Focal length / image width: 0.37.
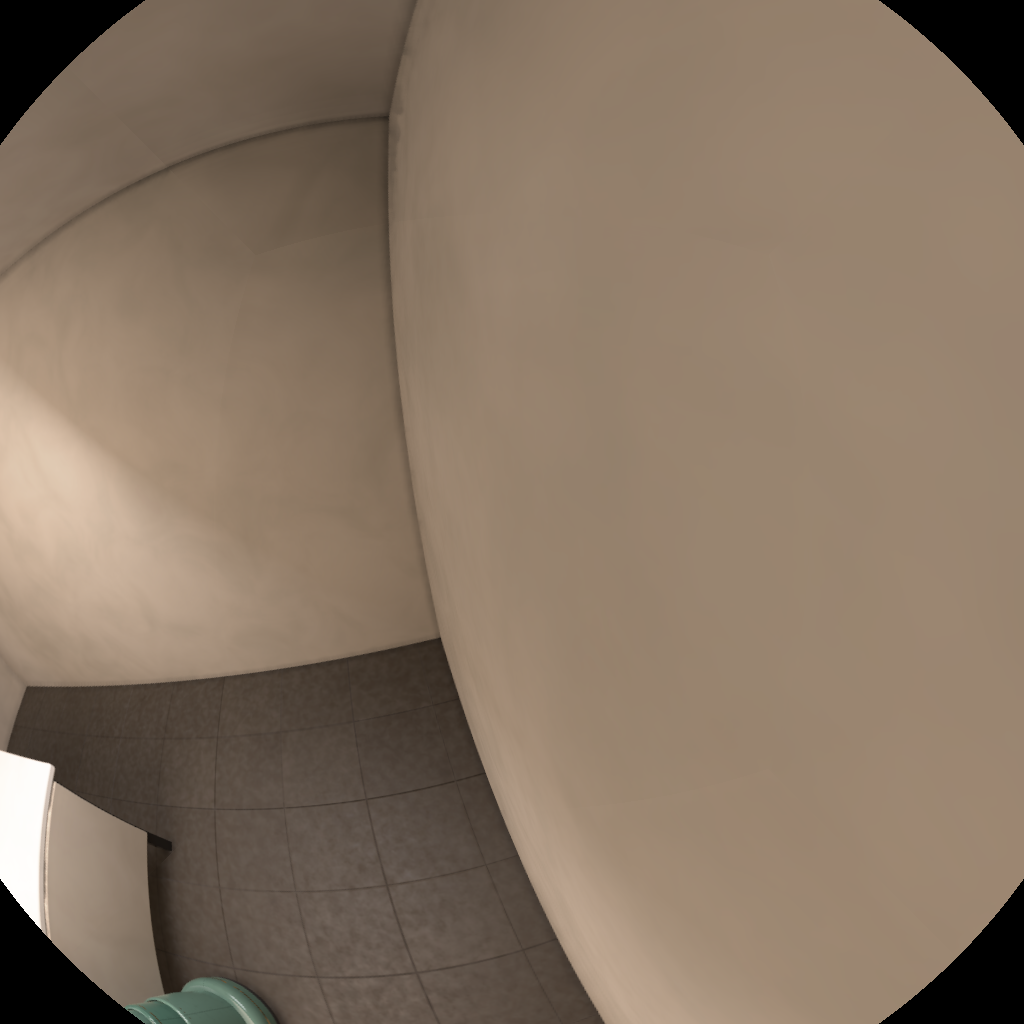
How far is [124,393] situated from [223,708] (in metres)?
1.808

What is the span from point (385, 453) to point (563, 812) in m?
1.428

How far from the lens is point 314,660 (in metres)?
1.966

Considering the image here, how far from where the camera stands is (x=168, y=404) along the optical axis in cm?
100.7

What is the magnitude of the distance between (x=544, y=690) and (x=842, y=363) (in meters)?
0.294

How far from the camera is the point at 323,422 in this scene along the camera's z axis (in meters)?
1.324

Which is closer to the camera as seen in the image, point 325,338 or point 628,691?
point 628,691

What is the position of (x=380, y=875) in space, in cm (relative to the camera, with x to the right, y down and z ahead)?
(-56.8, 157.0, 103.0)

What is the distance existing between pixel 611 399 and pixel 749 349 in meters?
0.062

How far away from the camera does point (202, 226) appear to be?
0.730 m

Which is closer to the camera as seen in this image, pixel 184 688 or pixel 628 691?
pixel 628 691

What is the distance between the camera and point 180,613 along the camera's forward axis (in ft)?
4.789

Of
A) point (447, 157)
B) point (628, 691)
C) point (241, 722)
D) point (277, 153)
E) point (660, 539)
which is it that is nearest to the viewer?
point (660, 539)

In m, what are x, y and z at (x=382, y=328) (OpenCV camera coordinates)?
(-0.472, -0.669, 1.220)

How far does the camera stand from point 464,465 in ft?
1.340

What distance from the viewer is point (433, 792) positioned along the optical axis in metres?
1.412

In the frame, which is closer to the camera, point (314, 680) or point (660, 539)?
point (660, 539)

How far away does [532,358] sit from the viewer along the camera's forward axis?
0.185 metres

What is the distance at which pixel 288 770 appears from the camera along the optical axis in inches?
54.70

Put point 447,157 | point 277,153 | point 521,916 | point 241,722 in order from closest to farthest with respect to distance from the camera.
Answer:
point 447,157
point 277,153
point 521,916
point 241,722

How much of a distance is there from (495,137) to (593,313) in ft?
0.539

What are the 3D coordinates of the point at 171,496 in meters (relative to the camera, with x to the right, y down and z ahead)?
(-1.481, -0.067, 1.182)

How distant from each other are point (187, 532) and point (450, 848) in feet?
6.030
